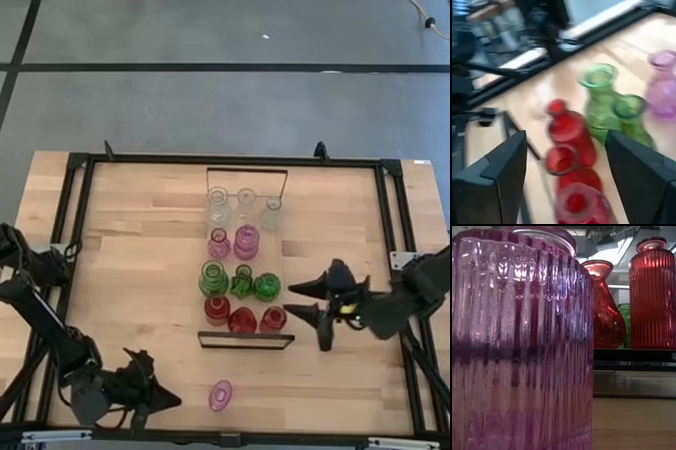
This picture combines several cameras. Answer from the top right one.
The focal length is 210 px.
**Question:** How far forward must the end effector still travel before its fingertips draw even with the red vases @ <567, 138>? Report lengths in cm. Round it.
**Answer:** About 16 centimetres, forward only.

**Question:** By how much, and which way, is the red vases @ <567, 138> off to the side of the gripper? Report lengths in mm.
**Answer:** I'd say 19 millimetres to the right.

